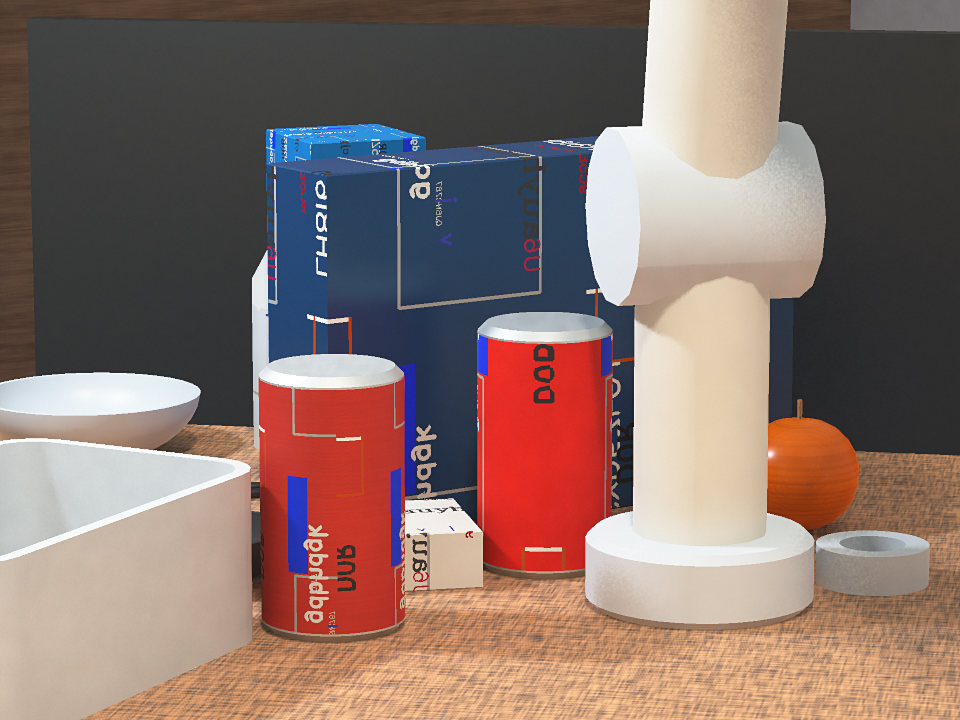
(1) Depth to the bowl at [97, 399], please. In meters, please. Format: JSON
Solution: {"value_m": 1.96}
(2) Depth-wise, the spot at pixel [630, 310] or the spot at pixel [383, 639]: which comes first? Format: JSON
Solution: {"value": "spot at pixel [383, 639]"}
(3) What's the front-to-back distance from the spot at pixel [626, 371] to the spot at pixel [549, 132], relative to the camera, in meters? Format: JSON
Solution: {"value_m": 0.43}
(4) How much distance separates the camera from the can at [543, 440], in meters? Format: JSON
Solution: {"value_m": 1.60}
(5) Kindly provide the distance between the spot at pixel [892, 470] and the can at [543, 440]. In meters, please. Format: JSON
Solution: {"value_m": 0.33}
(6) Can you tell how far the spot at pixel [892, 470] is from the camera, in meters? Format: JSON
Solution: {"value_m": 1.86}
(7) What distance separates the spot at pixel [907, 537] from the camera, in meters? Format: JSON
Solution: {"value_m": 1.62}
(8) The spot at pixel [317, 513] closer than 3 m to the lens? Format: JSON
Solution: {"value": true}
